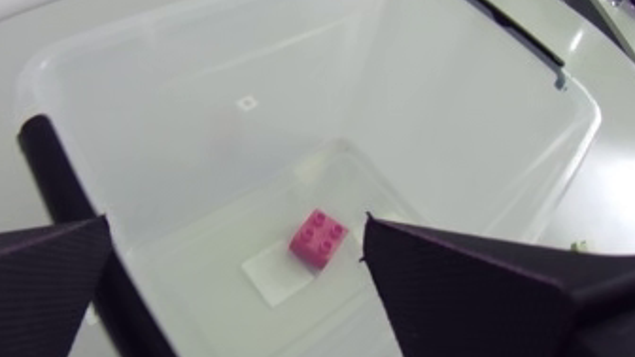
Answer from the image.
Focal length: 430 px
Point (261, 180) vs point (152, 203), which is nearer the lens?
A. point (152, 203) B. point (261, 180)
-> A.
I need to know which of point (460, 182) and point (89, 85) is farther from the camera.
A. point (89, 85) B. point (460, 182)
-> B.
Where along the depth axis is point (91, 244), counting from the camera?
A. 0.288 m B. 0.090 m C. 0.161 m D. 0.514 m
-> B.
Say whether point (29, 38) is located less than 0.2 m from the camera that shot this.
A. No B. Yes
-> A.
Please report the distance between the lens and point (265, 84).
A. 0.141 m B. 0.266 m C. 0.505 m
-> B.
